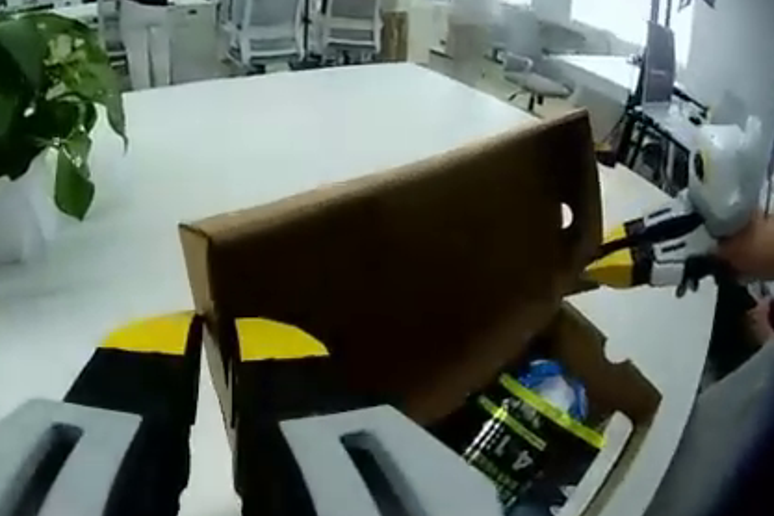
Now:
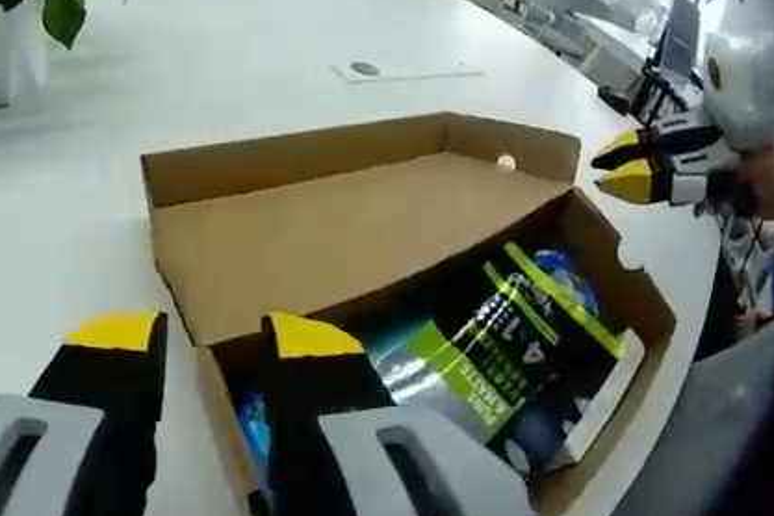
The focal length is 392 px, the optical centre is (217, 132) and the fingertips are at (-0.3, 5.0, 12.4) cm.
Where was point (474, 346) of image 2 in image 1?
[472, 462]
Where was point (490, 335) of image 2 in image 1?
[484, 454]
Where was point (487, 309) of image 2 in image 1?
[482, 434]
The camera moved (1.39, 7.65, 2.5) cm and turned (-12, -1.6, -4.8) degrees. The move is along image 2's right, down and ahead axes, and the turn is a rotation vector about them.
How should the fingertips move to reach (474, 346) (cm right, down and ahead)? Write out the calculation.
Match in image 1: (472, 462)
Lens distortion: too large to triangulate
Depth by eye ≈ 14.9 cm
Right of the camera ≈ 13.4 cm
Down from the camera ≈ 11.1 cm
From the fingertips = (right, down, depth) - fingertips = (13.4, 11.1, 14.9) - (-0.3, 5.0, 12.4) = (13.7, 6.1, 2.5) cm
Between the fingers? no
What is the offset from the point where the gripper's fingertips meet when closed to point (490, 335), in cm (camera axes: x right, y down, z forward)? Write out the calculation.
Match in image 1: (484, 454)
Lens distortion: too large to triangulate
Depth by eye ≈ 15.0 cm
Right of the camera ≈ 14.6 cm
Down from the camera ≈ 10.8 cm
From the fingertips = (right, down, depth) - fingertips = (14.6, 10.8, 15.0) - (-0.3, 5.0, 12.4) = (14.9, 5.8, 2.6) cm
Between the fingers? no
